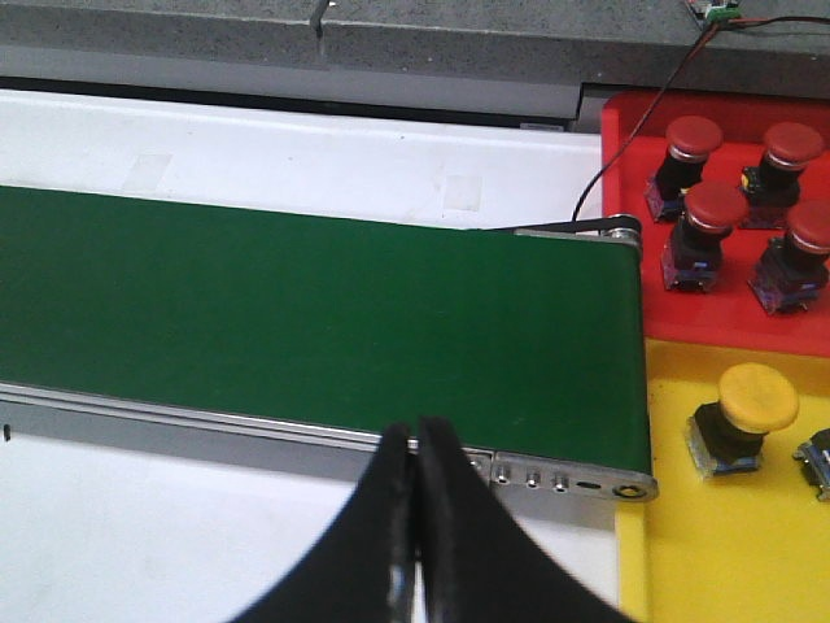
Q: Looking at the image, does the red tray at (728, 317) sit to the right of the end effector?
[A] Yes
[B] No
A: A
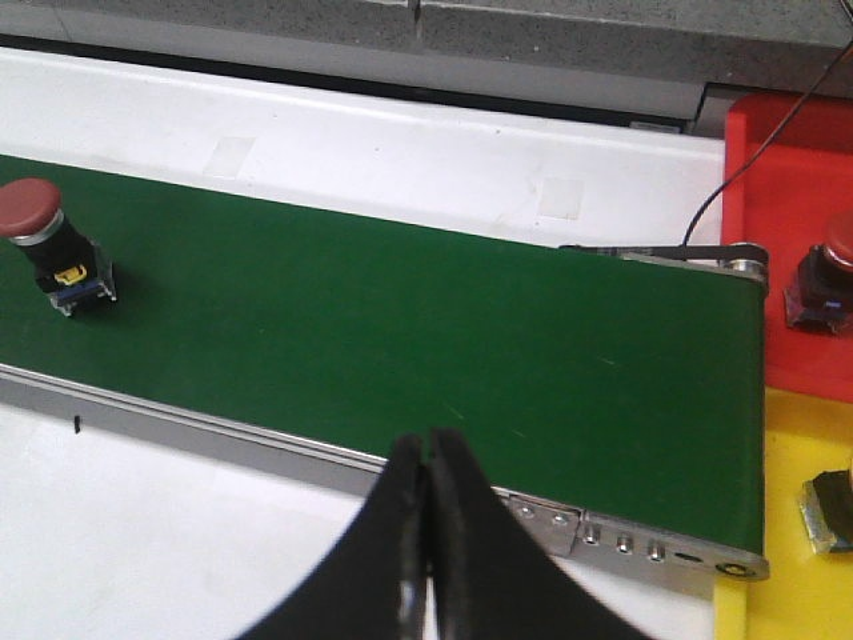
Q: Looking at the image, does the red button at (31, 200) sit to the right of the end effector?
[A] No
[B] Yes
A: A
